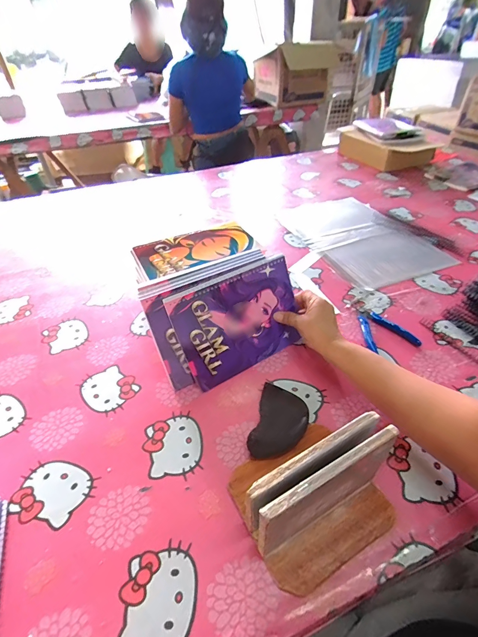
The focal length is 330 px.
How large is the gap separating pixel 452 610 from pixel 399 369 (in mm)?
268

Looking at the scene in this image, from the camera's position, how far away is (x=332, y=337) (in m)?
0.461

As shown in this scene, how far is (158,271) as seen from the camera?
0.520 metres

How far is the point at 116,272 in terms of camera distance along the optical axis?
28.36 inches

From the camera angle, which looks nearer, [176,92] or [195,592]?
[195,592]

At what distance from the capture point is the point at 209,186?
111.5 cm

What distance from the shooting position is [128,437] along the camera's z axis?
17.21 inches

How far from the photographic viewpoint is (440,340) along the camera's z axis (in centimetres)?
54.2

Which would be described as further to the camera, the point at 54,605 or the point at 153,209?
the point at 153,209

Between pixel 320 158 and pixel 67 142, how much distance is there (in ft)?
4.416

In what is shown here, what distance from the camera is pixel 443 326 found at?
0.565m

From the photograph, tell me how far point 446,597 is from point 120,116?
2532 millimetres

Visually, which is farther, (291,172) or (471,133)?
(471,133)

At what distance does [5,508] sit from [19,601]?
0.097 metres

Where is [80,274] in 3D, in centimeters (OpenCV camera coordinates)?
(-35.2, -9.8, 72.9)

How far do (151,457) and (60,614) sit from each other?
159 millimetres

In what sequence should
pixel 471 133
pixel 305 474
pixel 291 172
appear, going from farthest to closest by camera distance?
pixel 471 133, pixel 291 172, pixel 305 474

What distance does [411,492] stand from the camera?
0.378 m

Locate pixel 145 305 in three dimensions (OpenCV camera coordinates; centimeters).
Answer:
(-12.8, -1.7, 44.8)

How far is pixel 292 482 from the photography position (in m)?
0.282

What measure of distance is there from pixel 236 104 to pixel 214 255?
148.4cm

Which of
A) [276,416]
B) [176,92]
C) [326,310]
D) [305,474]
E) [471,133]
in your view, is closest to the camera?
[305,474]

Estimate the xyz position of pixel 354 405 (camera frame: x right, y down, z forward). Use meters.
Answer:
(0.162, 0.122, 0.462)
